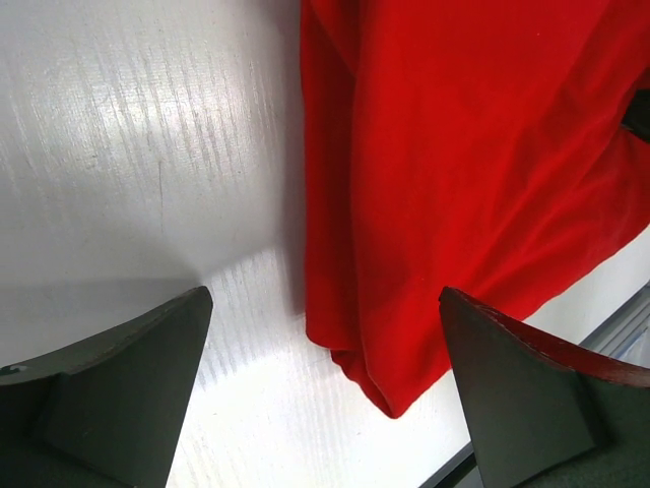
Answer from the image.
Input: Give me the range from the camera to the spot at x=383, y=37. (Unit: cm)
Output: 11 cm
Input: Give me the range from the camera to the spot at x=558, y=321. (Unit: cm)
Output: 39 cm
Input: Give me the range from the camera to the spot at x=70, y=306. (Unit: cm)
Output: 13 cm
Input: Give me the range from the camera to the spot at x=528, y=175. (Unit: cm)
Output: 17 cm
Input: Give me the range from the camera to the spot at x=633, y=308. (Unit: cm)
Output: 56 cm
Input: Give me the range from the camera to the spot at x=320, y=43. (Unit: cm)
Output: 13 cm
